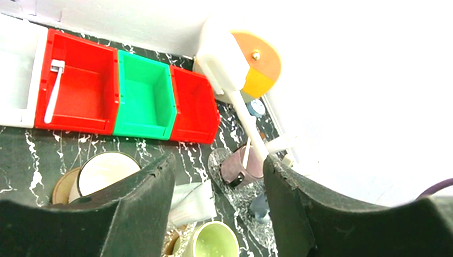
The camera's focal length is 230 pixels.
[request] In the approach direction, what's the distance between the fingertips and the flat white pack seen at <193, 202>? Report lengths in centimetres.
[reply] 4.9 cm
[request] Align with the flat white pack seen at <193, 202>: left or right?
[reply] left
